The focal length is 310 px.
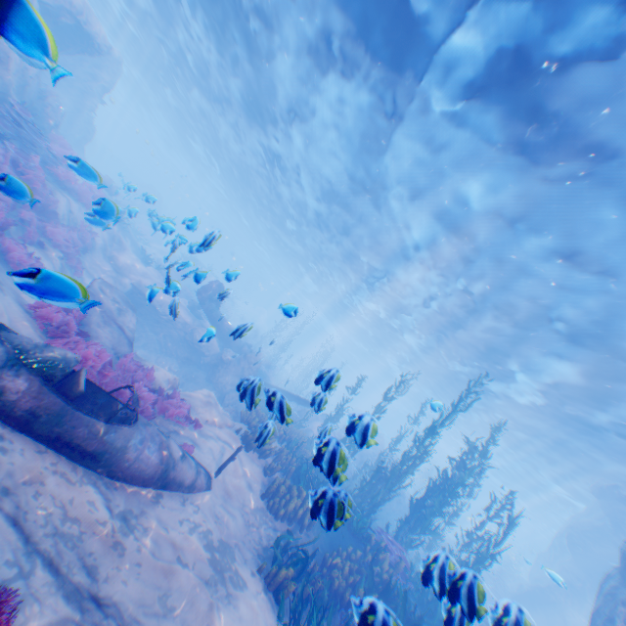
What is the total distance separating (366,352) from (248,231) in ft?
93.7

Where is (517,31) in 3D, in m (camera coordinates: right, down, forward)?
(4.84, -6.65, 7.40)

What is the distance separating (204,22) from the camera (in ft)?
56.0

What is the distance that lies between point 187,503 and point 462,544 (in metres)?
11.4

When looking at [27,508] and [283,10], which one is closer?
[27,508]

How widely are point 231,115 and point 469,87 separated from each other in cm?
1978

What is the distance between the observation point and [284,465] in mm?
11680

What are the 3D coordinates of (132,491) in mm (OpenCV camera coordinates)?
(-3261, 3226, 5656)

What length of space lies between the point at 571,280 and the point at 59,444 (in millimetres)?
15071

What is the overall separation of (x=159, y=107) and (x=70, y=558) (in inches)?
1829

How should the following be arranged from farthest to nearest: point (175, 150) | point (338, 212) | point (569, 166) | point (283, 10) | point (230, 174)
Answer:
point (175, 150) > point (230, 174) > point (338, 212) > point (283, 10) > point (569, 166)

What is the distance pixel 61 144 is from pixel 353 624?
2400 cm

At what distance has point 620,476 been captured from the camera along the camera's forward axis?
1886 cm

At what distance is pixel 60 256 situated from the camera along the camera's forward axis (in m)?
12.4

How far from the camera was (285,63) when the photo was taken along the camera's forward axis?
47.7ft

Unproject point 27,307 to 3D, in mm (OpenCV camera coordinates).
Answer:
(-6160, -116, 6762)

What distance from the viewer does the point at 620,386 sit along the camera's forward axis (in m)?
13.4

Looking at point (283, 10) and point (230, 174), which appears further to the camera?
point (230, 174)

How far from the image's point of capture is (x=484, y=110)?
9281 mm

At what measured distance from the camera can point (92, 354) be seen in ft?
22.0

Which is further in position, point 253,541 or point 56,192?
point 56,192

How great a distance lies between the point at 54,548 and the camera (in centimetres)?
376

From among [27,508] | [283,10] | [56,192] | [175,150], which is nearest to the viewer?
[27,508]
